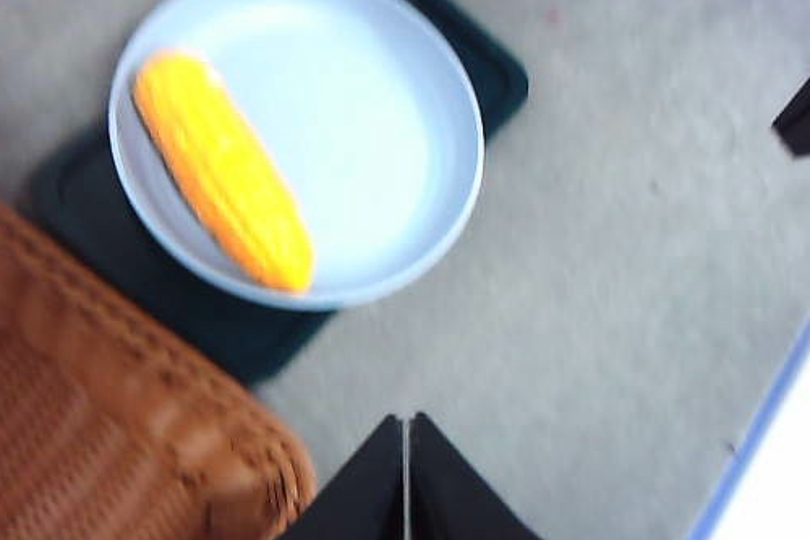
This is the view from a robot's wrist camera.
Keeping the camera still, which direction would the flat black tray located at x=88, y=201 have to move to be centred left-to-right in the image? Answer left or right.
Right.
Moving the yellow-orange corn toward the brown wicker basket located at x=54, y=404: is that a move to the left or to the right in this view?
Left.
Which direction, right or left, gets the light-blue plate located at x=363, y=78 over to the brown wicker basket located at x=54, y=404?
Left.
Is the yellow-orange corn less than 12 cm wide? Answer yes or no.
Yes.
